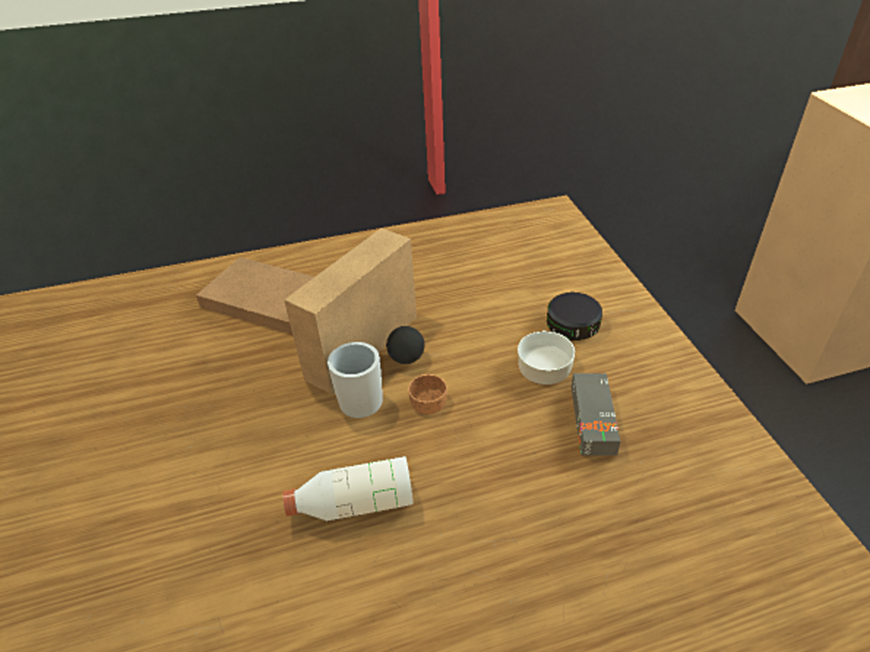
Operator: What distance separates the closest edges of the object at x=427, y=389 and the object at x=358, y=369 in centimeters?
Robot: 3.6cm
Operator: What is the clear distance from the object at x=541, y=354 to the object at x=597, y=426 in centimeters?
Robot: 1.5cm
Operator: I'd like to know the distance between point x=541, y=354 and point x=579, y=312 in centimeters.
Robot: 9.4cm
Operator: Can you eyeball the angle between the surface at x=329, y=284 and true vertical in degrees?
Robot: 90 deg
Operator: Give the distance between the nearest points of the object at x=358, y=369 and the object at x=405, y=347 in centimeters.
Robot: 4.5cm
